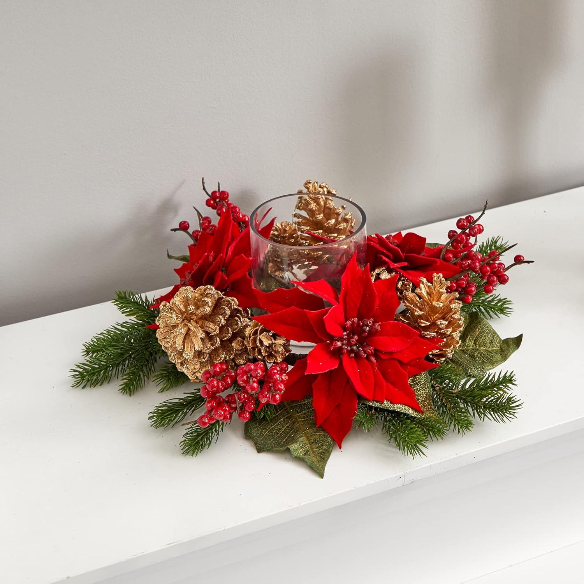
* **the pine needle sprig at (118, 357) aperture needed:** 0.075 m
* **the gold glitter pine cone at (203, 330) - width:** 0.089 m
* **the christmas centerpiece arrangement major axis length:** 0.434 m
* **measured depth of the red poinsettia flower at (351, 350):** 0.864 m
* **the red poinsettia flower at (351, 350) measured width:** 0.182 m
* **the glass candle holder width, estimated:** 0.114 m
